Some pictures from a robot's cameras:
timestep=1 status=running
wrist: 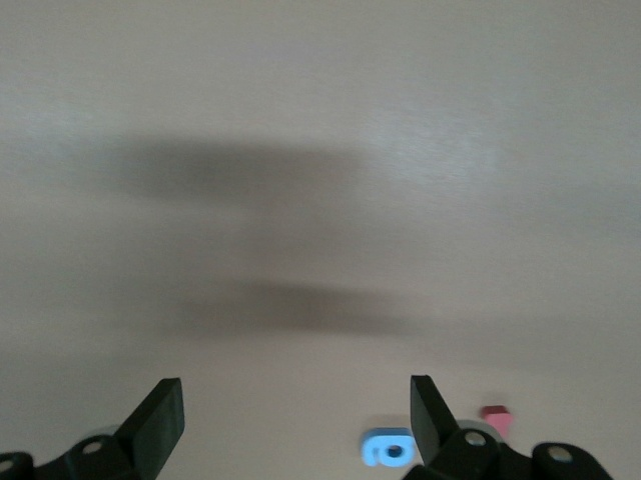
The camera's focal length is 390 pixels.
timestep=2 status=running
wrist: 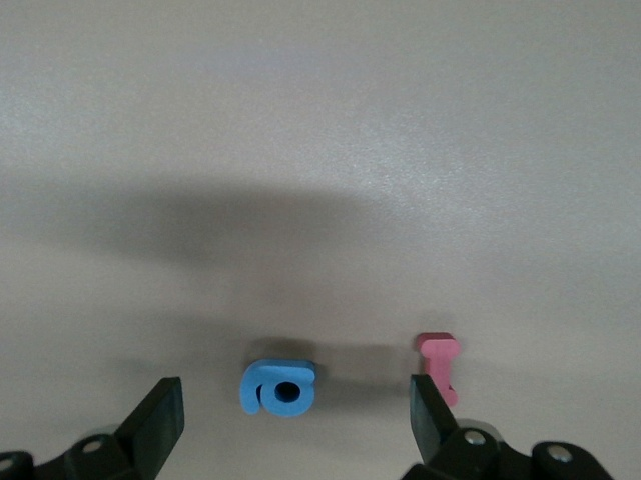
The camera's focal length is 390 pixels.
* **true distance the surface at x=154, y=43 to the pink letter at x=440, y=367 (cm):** 18.0
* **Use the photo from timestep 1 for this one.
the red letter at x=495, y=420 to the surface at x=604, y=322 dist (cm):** 9.0
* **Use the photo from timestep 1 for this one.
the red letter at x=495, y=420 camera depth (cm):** 24.5
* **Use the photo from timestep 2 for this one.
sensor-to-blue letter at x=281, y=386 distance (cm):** 17.3
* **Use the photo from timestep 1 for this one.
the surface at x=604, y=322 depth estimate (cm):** 23.5
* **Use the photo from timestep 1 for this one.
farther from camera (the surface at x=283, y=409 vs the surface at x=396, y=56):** surface at x=283, y=409
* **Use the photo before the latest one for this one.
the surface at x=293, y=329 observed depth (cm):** 24.1
